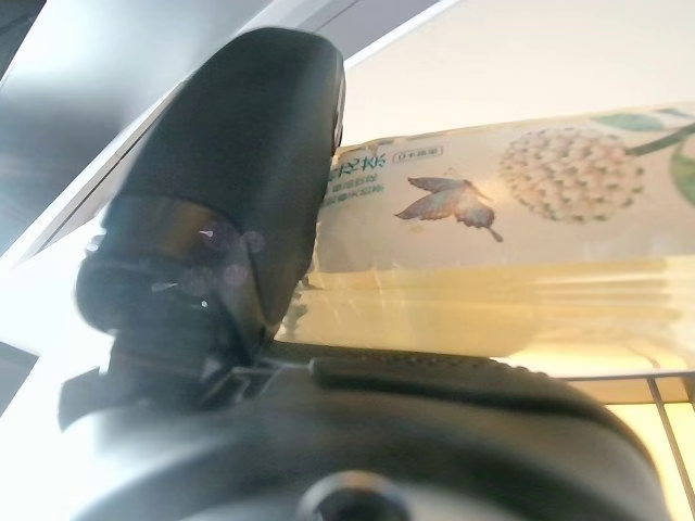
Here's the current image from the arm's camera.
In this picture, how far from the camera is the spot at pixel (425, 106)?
Approximately 23.9 cm.

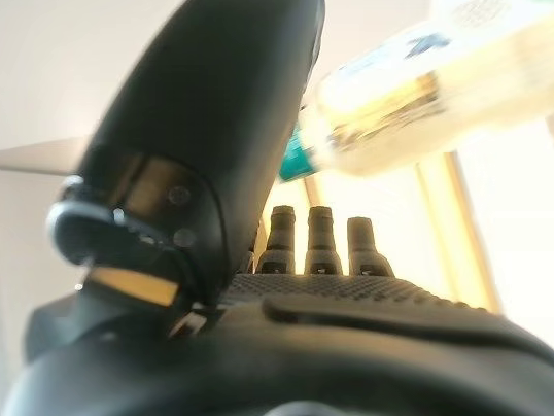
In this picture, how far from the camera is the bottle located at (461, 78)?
Approximately 14.1 cm.

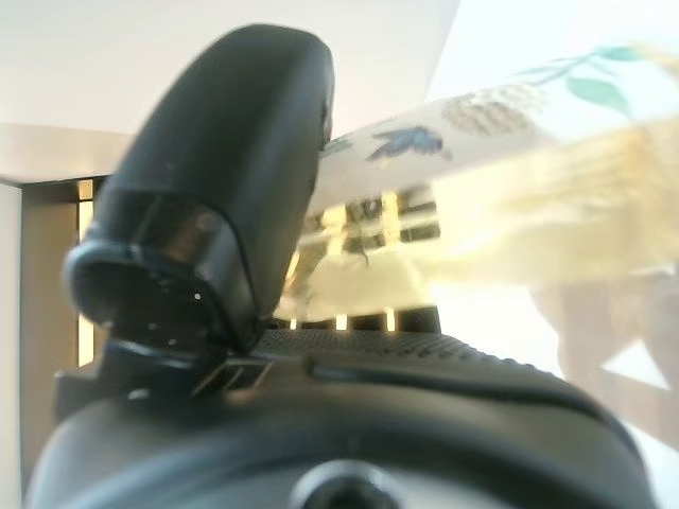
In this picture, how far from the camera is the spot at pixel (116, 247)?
Approximately 4.3 cm.

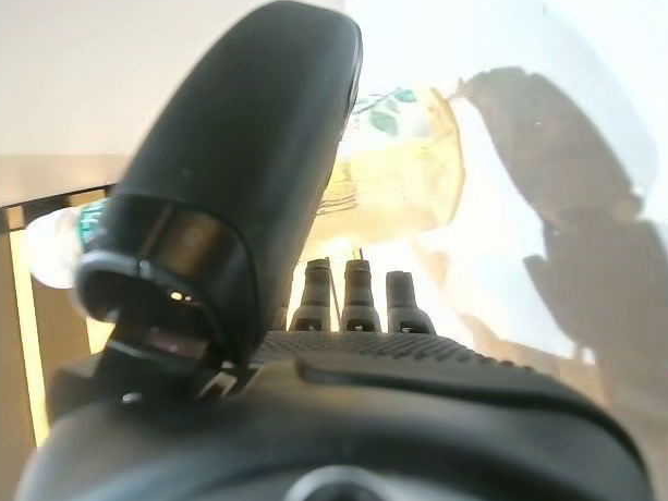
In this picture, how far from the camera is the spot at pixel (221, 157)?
Approximately 5.5 cm.

